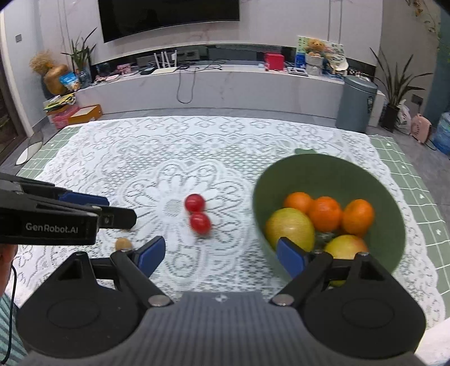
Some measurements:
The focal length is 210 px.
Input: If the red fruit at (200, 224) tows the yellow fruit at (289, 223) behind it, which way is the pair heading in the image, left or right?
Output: Left
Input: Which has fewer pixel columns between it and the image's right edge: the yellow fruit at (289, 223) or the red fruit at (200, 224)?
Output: The yellow fruit
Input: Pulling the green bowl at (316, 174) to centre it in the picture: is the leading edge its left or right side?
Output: Left
